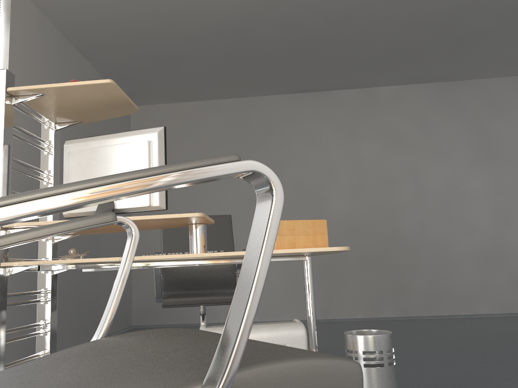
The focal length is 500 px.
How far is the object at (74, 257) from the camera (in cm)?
246.6
